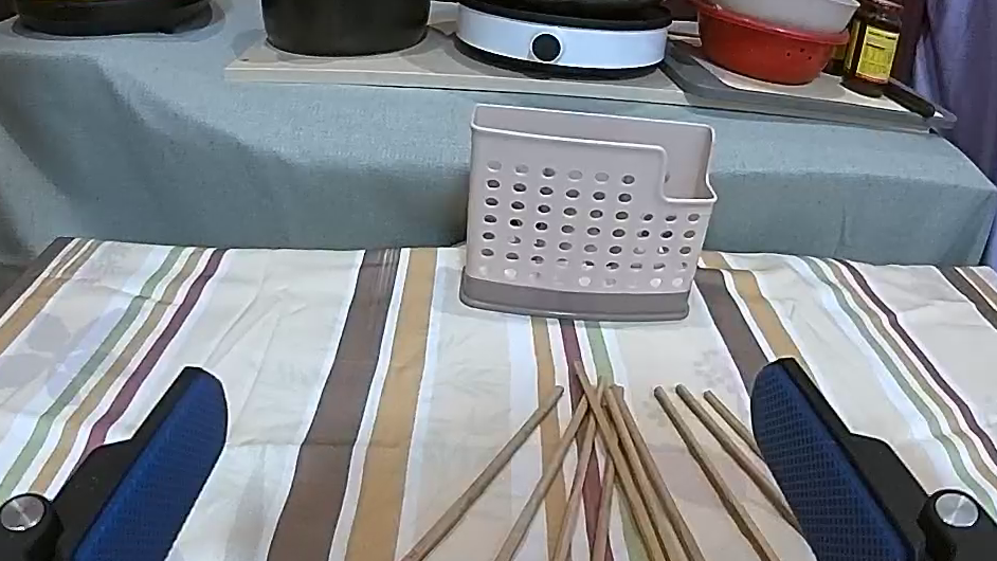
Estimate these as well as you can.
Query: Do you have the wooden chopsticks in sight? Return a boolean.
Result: true
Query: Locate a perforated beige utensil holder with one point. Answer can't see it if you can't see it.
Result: (x=590, y=218)
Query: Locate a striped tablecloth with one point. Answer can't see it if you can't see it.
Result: (x=288, y=372)
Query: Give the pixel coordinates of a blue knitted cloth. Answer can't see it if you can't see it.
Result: can't see it
